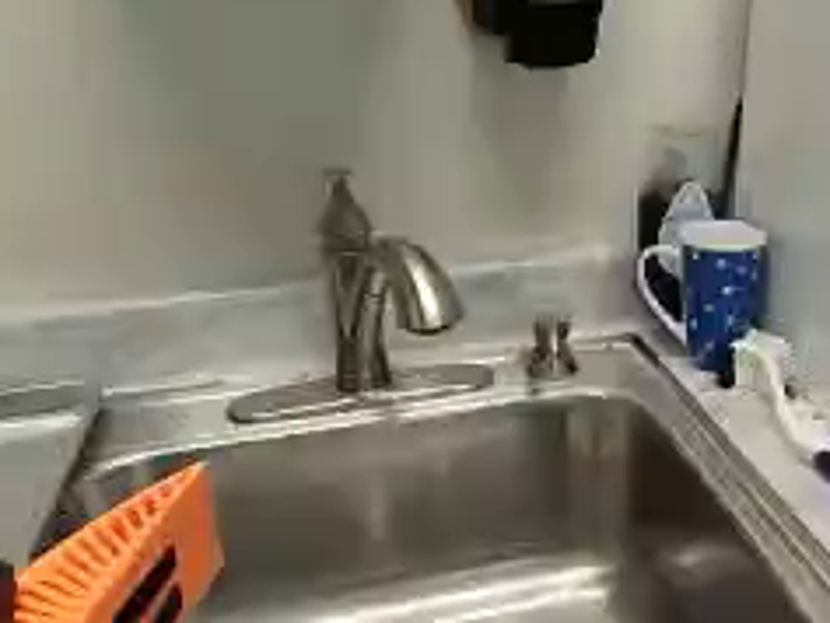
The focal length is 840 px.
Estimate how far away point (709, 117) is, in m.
0.929
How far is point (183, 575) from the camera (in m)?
0.169
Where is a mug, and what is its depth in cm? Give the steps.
Position in the image: (719, 260)
Edges: (702, 222), (702, 365)
Size in the image = 365 − 222 = 143 px
Actual size ≈ 14.8 cm
Depth = focal length × actual size ÷ size in the image = 840 × 14.8 ÷ 143 = 86.9 cm
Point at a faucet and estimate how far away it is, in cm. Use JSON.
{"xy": [376, 267], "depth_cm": 67.2}
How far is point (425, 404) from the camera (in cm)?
82.2
